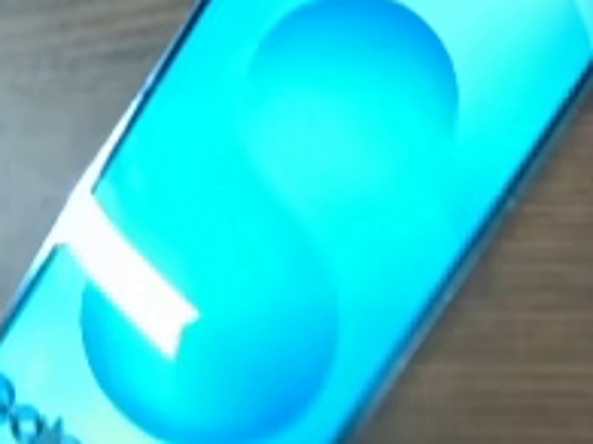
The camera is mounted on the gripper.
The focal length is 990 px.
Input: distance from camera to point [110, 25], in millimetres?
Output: about 205 mm
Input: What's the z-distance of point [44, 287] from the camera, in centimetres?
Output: about 19.8 cm
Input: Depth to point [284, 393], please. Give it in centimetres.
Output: about 19.2 cm
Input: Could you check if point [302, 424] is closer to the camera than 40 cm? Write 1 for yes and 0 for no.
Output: 1
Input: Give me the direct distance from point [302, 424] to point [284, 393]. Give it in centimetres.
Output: about 0.7 cm
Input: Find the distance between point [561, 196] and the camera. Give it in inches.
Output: about 7.7 in
